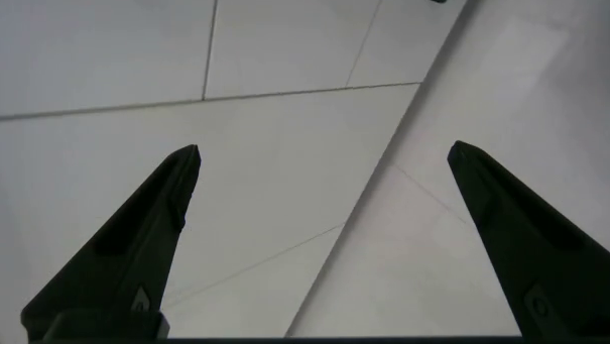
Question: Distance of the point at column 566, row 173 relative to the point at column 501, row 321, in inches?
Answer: 13.3

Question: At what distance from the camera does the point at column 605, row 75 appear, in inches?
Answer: 19.4

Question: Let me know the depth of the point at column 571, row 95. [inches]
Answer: 20.7

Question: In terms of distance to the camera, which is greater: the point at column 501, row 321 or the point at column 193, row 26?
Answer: point at column 501, row 321

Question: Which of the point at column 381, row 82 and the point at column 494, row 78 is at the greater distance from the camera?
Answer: point at column 494, row 78

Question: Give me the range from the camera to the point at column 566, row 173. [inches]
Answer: 21.7

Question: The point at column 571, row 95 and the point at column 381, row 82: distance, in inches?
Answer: 12.7

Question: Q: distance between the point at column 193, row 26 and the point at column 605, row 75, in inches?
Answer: 23.2

